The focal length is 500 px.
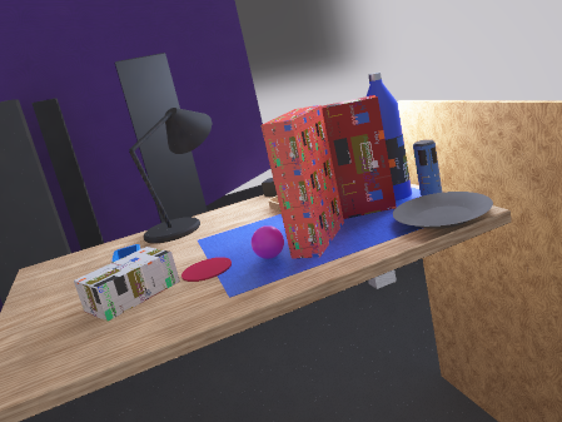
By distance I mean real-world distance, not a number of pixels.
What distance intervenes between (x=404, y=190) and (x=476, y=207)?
217mm

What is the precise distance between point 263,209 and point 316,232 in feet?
1.450

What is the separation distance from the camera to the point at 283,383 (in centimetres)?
218.7

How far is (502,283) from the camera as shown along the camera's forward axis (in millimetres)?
1442

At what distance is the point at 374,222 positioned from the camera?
43.58 inches

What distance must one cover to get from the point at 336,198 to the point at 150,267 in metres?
0.411

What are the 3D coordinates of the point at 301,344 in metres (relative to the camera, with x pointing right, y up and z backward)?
(0.100, -0.637, -2.435)

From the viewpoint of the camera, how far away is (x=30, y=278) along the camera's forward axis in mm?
1281

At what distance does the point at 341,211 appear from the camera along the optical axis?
1.133 meters

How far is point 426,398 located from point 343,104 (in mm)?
1293

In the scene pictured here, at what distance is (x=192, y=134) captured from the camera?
1400mm

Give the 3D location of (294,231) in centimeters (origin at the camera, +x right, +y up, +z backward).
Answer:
(2.8, -3.9, -99.2)

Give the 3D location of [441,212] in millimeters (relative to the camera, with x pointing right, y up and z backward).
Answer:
(347, -3, -1061)

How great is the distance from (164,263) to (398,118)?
0.625 metres

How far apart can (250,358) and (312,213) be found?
1626 millimetres

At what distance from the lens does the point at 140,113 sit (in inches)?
102.78

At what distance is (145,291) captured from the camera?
3.245ft

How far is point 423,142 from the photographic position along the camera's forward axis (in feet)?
3.791
